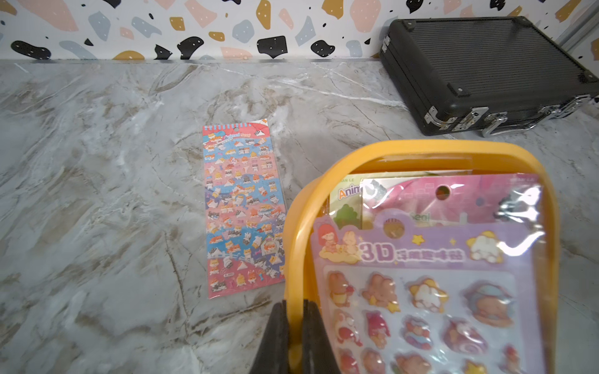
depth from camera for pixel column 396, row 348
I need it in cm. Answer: about 11.6 cm
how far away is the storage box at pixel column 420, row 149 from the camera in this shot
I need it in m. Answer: about 0.103 m
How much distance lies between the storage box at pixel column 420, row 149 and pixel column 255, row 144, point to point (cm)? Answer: about 22.9 cm
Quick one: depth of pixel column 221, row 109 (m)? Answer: about 0.317 m
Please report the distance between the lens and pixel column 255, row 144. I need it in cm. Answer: about 29.4 cm
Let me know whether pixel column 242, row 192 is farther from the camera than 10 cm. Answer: yes
